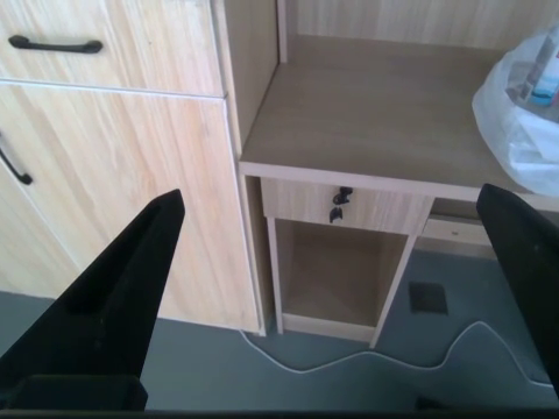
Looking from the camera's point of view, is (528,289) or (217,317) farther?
(217,317)

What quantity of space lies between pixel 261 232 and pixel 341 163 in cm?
25.5

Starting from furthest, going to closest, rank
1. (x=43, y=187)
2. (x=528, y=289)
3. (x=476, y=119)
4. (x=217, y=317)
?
(x=217, y=317) > (x=43, y=187) > (x=476, y=119) > (x=528, y=289)

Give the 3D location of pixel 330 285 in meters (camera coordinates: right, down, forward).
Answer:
(0.132, 0.201, 0.992)

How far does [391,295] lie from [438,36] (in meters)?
0.54

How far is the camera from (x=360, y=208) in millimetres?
601

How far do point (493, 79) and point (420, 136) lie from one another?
0.13 m

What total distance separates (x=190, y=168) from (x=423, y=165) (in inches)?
13.70

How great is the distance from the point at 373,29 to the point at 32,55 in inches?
23.82

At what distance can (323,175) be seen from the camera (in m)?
0.55

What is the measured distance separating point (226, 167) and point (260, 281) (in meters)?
0.33

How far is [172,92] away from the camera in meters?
0.50

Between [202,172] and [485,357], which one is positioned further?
[485,357]

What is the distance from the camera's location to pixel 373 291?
97.8 cm

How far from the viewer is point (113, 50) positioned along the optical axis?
470 millimetres

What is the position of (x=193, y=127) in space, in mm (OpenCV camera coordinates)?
(-118, -112, 531)

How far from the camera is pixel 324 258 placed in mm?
1042

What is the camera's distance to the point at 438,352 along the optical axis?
0.97 meters

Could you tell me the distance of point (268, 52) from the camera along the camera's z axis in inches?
25.93

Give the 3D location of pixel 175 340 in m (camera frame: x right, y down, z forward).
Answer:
(-0.275, 0.347, 1.007)

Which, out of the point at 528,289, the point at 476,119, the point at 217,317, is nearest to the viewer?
the point at 528,289

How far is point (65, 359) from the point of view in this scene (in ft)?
0.24

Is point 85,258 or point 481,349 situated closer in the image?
point 85,258
